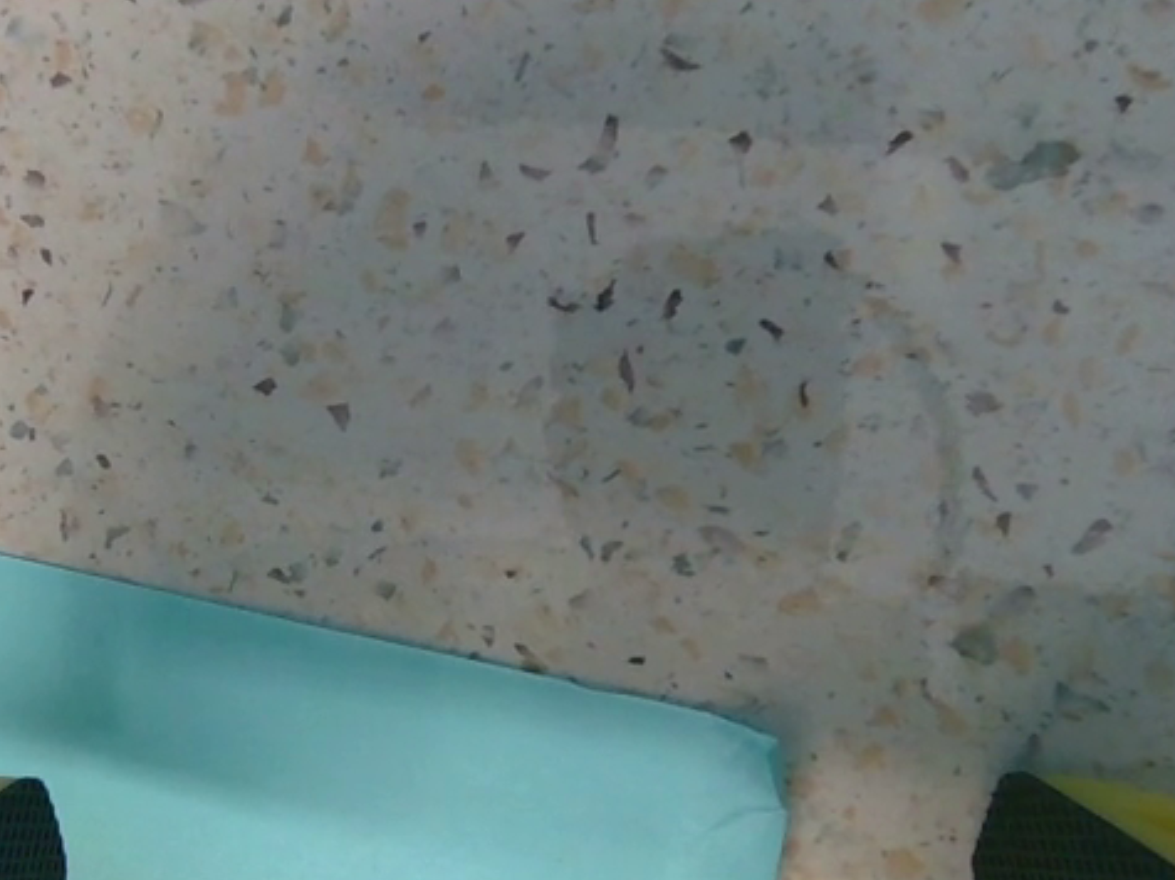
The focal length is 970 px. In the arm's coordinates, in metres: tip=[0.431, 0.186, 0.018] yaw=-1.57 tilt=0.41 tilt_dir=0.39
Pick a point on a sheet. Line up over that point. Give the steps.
Sheet: at (332, 829)
Spot straight below the gripper: (534, 792)
Error right in the image ~ -0.022 m
Error up in the image ~ -0.006 m
Image right, in the arm's axes = (cos(yaw), sin(yaw)) = (cos(-1.57), sin(-1.57)) = (0.001, -1.000)
Image up, in the arm's axes = (-sin(yaw), cos(yaw)) = (1.000, 0.001)
Move = error right * image right + error up * image up = -0.022 * (0.001, -1.000) + (-0.006) * (1.000, 0.001) = (-0.006, 0.022) m
Target = tip + move = (0.431, 0.186) + (-0.006, 0.022) = (0.425, 0.208) m
Distance to move = sqrt((-0.006)**2 + 0.022**2) = 0.023 m
Lined up already (within 0.02 m)? 0.023 >= 0.02, so no
